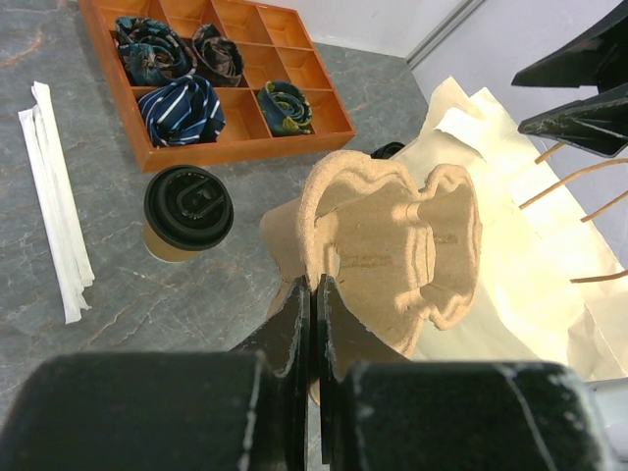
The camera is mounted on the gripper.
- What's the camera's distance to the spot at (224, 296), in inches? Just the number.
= 18.4
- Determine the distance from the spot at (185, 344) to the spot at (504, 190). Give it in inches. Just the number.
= 14.1
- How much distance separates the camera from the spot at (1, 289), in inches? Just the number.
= 13.8
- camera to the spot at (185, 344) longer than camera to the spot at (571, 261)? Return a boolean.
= True
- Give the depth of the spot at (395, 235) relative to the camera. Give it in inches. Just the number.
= 7.9
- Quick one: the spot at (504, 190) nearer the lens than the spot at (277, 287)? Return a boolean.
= True
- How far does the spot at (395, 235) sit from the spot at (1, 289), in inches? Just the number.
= 14.5
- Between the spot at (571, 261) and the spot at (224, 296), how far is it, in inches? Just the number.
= 14.7
